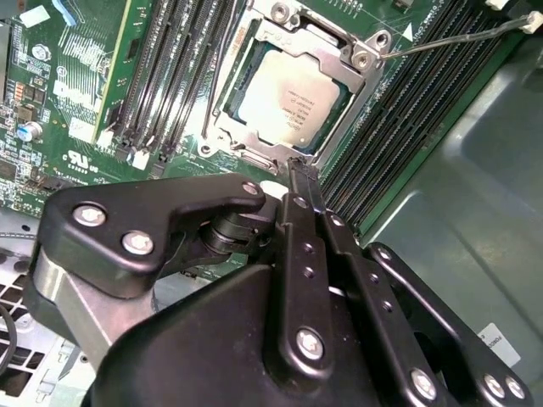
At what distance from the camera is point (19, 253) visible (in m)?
0.250

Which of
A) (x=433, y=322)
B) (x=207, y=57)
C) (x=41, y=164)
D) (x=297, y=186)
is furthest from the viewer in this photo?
(x=41, y=164)

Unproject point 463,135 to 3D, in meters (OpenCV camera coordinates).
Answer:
(0.108, -0.037, 0.186)

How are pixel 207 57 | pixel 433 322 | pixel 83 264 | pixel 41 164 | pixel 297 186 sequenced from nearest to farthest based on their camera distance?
pixel 83 264, pixel 433 322, pixel 297 186, pixel 207 57, pixel 41 164

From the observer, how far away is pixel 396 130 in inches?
7.43

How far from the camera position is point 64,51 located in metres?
0.166

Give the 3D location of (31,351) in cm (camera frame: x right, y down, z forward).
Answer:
(-15.3, 9.7, 21.3)

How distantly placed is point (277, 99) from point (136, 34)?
2.81 inches

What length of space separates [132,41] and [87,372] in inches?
6.49

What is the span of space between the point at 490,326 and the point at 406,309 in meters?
0.046

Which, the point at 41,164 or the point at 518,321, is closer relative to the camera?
the point at 518,321

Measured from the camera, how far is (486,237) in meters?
0.146

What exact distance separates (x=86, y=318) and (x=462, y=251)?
153 mm

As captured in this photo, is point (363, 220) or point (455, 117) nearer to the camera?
point (455, 117)

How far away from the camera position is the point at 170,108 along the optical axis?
0.587ft

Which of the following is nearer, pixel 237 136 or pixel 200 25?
pixel 200 25

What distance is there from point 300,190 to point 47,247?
93 millimetres

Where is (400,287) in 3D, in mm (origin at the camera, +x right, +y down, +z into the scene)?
(43, 29, 112)

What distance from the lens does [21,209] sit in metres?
0.214

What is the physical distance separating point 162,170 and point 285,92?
3.03 inches

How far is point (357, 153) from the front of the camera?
19.5cm

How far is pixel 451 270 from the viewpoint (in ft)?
0.511

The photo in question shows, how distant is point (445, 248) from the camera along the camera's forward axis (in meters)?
0.164
